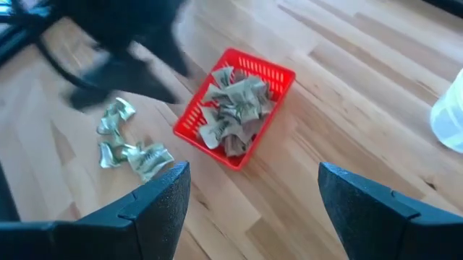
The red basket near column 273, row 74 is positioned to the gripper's right.
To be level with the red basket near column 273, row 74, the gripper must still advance 25.0cm.
